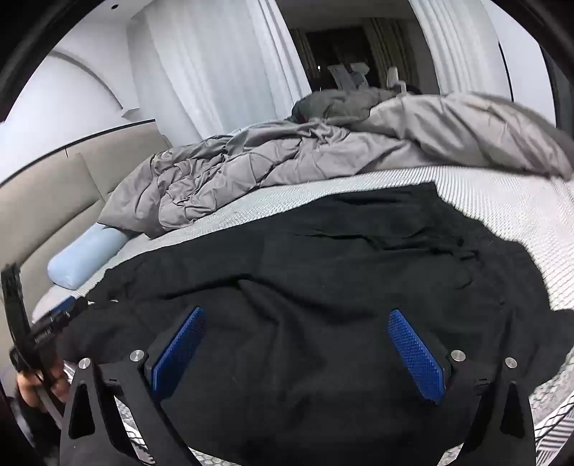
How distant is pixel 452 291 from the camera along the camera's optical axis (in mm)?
137

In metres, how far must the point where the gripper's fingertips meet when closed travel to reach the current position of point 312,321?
0.047

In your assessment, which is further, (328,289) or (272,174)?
(272,174)

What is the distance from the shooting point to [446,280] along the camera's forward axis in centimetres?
14.9

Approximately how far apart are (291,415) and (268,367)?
0.042 metres

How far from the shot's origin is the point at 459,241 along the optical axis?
0.172m

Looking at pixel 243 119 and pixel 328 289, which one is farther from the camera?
pixel 243 119

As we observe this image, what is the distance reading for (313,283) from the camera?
193mm

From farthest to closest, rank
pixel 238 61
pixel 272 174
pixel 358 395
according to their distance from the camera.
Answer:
1. pixel 238 61
2. pixel 272 174
3. pixel 358 395

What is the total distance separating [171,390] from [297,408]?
0.084 meters

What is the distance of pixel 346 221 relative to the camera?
10.62 inches

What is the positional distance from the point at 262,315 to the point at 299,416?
9.8 centimetres

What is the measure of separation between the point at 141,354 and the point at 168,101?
7.744 feet

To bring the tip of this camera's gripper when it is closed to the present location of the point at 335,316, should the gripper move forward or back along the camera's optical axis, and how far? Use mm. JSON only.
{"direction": "forward", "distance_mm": 32}

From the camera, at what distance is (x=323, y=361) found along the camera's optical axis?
0.134m

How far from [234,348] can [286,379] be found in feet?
0.186

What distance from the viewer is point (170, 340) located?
0.075 metres

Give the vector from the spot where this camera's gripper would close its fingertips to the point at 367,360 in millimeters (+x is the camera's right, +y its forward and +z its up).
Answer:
(48, -5, -42)

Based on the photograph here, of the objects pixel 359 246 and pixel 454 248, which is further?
pixel 359 246

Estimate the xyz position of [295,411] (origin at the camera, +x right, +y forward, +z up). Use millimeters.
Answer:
(2, 108, -107)

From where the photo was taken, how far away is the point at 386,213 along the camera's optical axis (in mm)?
253

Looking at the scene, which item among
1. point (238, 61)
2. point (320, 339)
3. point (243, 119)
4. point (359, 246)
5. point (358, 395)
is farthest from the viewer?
point (243, 119)

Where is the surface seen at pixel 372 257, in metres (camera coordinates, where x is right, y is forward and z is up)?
(0.076, 0.198, -0.015)

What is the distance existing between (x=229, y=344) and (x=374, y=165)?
1.350 feet

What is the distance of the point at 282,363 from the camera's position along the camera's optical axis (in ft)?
0.460

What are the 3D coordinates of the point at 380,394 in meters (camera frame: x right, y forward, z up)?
(0.053, 0.101, -0.093)

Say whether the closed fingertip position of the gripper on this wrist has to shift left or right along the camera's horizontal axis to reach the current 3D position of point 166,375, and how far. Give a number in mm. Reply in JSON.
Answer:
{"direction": "left", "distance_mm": 48}
